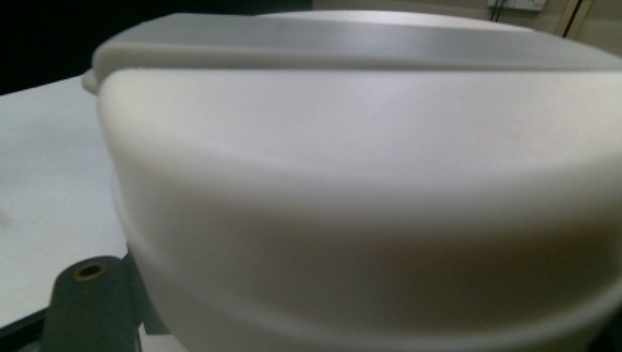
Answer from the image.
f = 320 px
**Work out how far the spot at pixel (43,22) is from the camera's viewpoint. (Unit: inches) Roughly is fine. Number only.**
26

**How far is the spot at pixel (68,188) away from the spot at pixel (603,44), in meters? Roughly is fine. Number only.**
1.45

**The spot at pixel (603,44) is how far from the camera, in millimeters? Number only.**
1031

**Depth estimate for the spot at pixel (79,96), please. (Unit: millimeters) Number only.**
333

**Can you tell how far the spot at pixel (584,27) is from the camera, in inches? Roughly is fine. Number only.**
41

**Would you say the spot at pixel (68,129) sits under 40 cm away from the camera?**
Yes.

